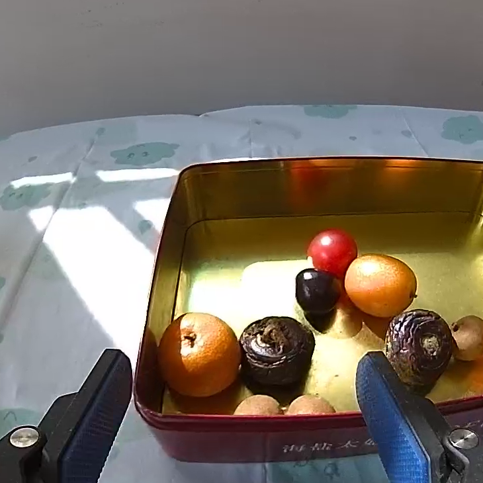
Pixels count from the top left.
Input: Quick one: depth of the wrinkled dark passion fruit at (274, 345) in cm? Round it. Return JSON.
Output: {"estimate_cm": 19}
Input: How much is the width of the wrinkled dark passion fruit at (274, 345) in cm? Round it. Return JSON.
Output: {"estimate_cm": 3}
